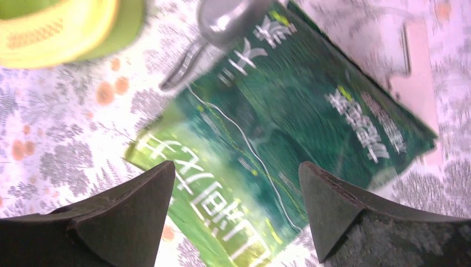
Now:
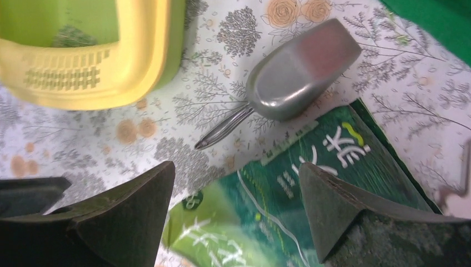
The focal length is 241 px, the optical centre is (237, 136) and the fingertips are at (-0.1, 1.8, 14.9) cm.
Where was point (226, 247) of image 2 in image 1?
[183, 155]
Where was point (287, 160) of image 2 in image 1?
[226, 59]
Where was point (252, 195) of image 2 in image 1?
[198, 97]
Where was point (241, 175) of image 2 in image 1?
[191, 87]
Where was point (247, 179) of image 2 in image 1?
[195, 86]
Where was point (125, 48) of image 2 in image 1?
out of view
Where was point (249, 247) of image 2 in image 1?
[201, 148]
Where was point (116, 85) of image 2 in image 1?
[77, 26]
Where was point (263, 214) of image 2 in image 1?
[205, 105]
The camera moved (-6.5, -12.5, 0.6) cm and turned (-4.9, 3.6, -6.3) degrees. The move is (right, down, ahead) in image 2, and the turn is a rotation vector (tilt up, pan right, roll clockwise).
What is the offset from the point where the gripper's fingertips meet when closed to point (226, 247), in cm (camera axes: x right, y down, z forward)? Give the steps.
Match in image 1: (183, 155)
Lens distortion: small
Without the rotation = (183, 155) rotated by (4.9, -3.6, 6.3) degrees = (166, 128)
Disparity in y = 128 - 247 = -119 px
Pixels from centre = 128 - 136 = -8 px
Depth = (focal length × move down - pixels from centre × move ahead) / disparity = (241 × (-12.5) - (-8) × 0.6) / (-119) = (-3012.5 - (-4.8)) / (-119) = -3007.7 / (-119) = 25.3 cm
Right of the camera = (x - centre x) × depth / focal length = (226 - 237) × 25.3 / 241 = -1.2 cm
Down from the camera = (y - centre y) × depth / focal length = (247 - 136) × 25.3 / 241 = 11.7 cm
Offset = (right, down, depth) - fingertips = (-1.2, 11.7, 25.3) - (-0.1, 1.8, 14.9) = (-1.1, 9.9, 10.4) cm
Is that point where the fingertips would close? no
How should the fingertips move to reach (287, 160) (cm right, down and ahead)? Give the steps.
Match in image 1: (226, 59)
Lens distortion: small
Without the rotation = (226, 59) rotated by (4.9, -3.6, 6.3) degrees = (220, 34)
Disparity in y = 34 - 160 = -126 px
Pixels from centre = 34 - 136 = -102 px
Depth = (focal length × move down - pixels from centre × move ahead) / disparity = (241 × (-12.5) - (-102) × 0.6) / (-126) = (-3012.5 - (-61.2)) / (-126) = -2951.3 / (-126) = 23.4 cm
Right of the camera = (x - centre x) × depth / focal length = (287 - 237) × 23.4 / 241 = 4.9 cm
Down from the camera = (y - centre y) × depth / focal length = (160 - 136) × 23.4 / 241 = 2.3 cm
Offset = (right, down, depth) - fingertips = (4.9, 2.3, 23.4) - (-0.1, 1.8, 14.9) = (5.0, 0.5, 8.5) cm
Is that point where the fingertips would close? no
